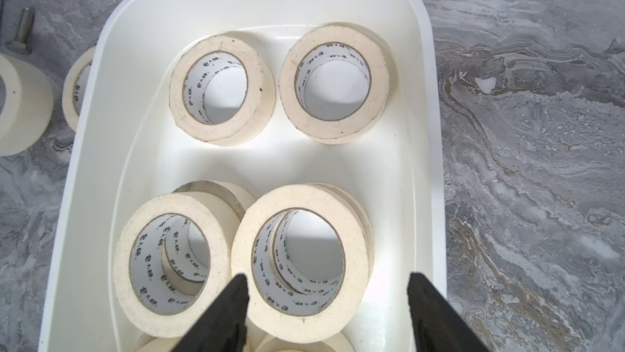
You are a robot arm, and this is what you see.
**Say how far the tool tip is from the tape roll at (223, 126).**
Around 23.5 cm to the tape roll at (223, 126).

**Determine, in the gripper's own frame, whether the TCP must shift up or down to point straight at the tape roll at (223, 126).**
Shift down.

